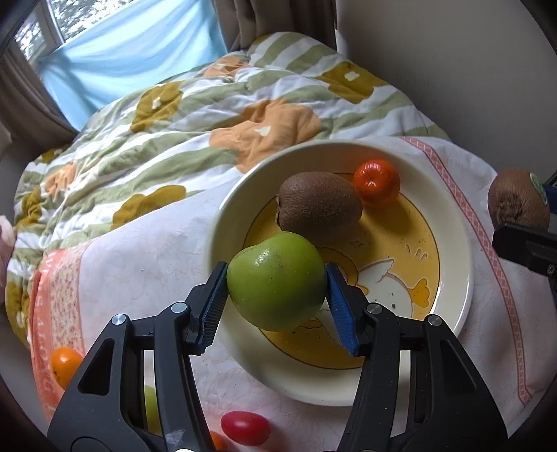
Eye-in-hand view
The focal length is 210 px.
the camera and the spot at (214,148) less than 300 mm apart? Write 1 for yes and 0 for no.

0

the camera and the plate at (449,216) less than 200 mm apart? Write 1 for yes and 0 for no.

1

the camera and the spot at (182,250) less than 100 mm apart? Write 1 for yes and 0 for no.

0

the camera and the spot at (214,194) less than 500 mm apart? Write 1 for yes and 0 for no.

1

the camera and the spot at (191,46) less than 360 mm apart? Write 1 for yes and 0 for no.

0

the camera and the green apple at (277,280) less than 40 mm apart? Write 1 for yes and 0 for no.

0

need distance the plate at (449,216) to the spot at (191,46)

~1352 mm

